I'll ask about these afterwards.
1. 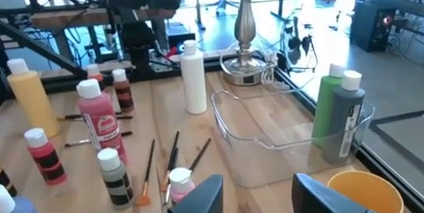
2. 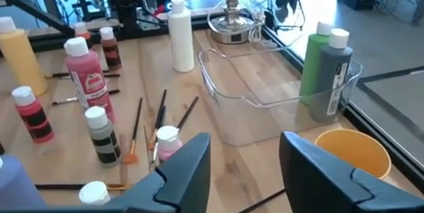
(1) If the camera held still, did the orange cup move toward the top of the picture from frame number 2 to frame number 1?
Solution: no
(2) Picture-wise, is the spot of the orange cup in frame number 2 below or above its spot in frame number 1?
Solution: above
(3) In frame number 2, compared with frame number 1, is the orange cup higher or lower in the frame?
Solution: higher
